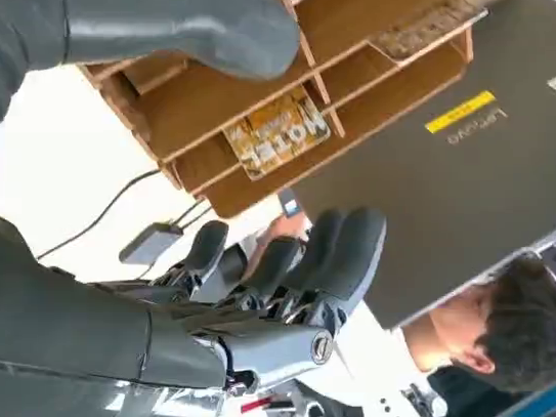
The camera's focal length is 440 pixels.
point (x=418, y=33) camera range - 230 mm
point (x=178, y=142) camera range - 242 mm
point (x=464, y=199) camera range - 363 mm
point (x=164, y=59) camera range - 263 mm
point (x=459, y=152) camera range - 388 mm
